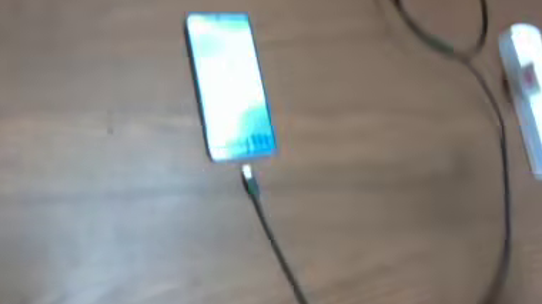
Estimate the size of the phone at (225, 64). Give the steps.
Actual size: about 16.8 cm
Opposite edges: (216, 12), (244, 158)
Size in pixels = sqrt((244 - 216)^2 + (158 - 12)^2) = 149 px
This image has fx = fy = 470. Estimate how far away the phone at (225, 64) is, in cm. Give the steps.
Depth = focal length * actual size / size in pixels = 470 * 16.8 / 149 = 53.0 cm
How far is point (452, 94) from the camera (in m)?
0.609
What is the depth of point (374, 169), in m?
0.542
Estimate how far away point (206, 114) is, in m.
0.481
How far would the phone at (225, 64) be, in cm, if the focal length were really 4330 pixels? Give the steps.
Depth = focal length * actual size / size in pixels = 4330 * 16.8 / 149 = 488.2 cm
